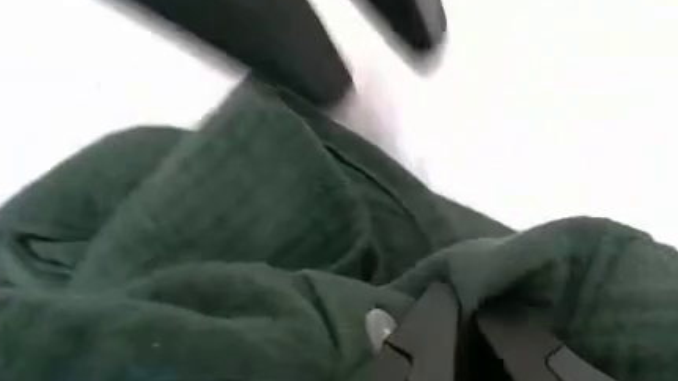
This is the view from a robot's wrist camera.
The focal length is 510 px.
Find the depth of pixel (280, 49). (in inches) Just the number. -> 3.1
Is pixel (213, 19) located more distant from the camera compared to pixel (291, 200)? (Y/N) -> N
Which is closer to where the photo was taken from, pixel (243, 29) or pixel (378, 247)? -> pixel (243, 29)
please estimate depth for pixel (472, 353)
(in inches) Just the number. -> 3.2
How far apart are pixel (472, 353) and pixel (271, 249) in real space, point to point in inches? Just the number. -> 2.3
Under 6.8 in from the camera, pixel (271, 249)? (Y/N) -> Y
